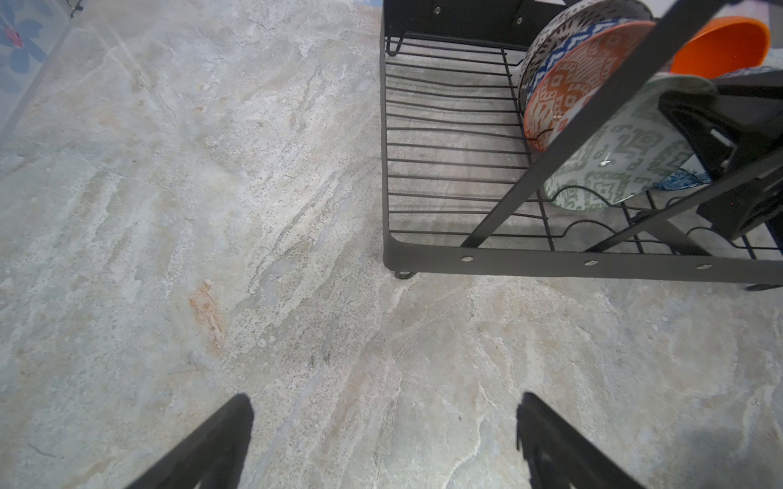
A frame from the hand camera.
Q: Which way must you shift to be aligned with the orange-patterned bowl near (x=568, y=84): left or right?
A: Right.
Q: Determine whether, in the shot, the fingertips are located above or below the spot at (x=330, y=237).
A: Below.
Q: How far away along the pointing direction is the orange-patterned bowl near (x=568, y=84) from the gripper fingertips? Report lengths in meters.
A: 0.210 meters.
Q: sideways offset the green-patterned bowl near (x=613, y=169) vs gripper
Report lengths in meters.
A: 0.216 meters to the right.
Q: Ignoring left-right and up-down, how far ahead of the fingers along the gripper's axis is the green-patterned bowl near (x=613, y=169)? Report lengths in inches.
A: 7.9 inches.
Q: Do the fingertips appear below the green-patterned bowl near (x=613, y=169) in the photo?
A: Yes.
